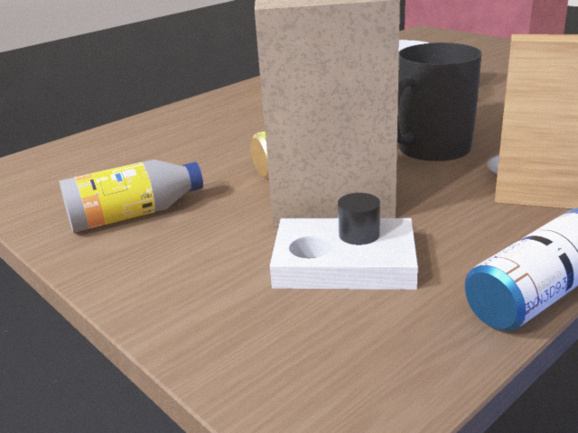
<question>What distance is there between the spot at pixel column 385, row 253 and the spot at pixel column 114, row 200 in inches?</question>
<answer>Approximately 10.9 in.</answer>
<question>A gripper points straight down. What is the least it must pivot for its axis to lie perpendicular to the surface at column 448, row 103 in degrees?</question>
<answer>Approximately 89 degrees.</answer>
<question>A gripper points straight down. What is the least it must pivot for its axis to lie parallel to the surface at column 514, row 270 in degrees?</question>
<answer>Approximately 72 degrees.</answer>
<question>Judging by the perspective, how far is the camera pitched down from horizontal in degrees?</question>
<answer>Approximately 29 degrees.</answer>
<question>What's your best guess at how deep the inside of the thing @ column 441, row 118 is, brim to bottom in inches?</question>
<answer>Approximately 4.4 in.</answer>
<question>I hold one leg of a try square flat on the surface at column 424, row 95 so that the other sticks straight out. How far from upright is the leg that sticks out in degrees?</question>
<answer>Approximately 89 degrees.</answer>
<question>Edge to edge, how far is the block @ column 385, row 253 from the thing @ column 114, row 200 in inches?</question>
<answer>Approximately 4.7 in.</answer>
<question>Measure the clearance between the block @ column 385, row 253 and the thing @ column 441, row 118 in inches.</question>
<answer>Approximately 6.4 in.</answer>
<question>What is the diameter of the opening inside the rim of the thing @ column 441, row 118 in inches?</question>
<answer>Approximately 3.6 in.</answer>
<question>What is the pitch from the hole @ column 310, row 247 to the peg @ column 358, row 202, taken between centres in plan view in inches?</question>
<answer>Approximately 1.9 in.</answer>
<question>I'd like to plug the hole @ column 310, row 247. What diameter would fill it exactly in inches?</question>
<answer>Approximately 1.5 in.</answer>
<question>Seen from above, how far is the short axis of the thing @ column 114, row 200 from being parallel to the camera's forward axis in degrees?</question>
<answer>Approximately 25 degrees.</answer>
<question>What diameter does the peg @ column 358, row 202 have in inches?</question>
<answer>Approximately 1.4 in.</answer>
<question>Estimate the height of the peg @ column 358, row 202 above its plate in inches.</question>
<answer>Approximately 1.3 in.</answer>
